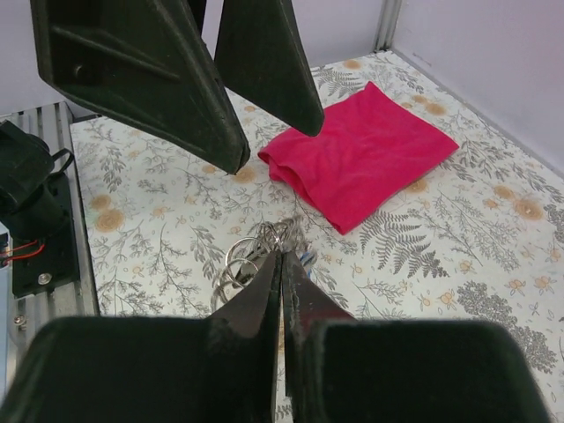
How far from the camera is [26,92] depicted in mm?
610

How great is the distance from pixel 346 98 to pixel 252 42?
0.548m

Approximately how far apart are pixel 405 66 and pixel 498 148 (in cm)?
29.2

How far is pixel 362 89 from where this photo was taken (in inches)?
26.24

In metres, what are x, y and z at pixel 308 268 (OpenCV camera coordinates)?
(0.030, 0.066, 0.432)

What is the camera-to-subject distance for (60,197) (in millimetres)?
487

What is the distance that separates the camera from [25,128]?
1.938 feet

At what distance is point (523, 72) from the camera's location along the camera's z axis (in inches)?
23.09

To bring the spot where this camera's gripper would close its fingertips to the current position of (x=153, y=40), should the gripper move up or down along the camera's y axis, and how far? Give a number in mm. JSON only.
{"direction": "up", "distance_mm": 78}

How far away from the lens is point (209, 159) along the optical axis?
127 millimetres

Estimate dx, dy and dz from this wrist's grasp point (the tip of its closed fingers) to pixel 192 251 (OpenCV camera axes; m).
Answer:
(-0.120, 0.028, 0.300)

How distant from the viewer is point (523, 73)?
0.588 metres

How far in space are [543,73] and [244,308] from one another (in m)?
0.692

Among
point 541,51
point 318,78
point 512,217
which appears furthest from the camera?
point 318,78

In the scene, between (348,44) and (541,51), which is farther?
(348,44)

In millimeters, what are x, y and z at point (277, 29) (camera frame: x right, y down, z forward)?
(-4, -87, 160)

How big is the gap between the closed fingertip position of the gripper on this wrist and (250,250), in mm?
305

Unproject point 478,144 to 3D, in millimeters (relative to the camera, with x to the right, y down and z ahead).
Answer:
(340, -126, 603)

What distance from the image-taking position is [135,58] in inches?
4.73

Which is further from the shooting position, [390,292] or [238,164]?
[390,292]

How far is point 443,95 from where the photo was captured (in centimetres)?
69.7

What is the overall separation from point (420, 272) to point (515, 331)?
0.392ft

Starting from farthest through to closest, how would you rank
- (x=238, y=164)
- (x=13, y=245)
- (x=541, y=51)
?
(x=541, y=51) → (x=13, y=245) → (x=238, y=164)

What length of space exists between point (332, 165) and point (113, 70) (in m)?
0.411

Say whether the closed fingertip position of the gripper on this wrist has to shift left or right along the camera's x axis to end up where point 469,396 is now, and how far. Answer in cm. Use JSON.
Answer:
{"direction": "right", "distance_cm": 1.7}

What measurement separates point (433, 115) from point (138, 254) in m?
0.567
